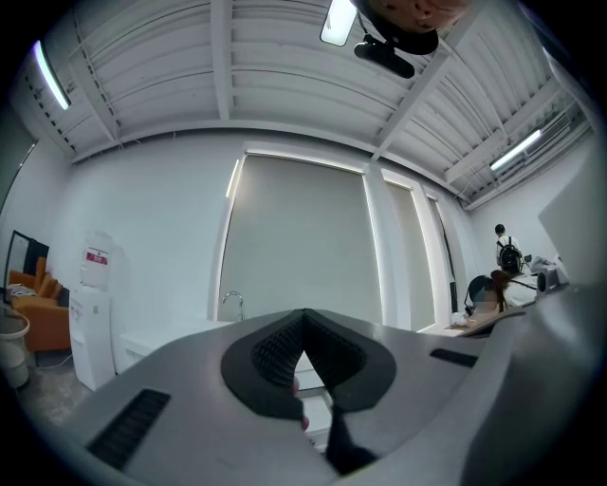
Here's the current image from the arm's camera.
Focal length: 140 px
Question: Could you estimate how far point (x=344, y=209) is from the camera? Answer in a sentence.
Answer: It's about 5.0 ft away.

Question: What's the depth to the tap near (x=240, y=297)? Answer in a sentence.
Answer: That's 2.8 ft.

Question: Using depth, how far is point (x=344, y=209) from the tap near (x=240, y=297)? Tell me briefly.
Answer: Close to 4.3 ft.

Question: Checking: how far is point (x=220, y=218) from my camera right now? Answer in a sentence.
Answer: That's 3.4 ft.

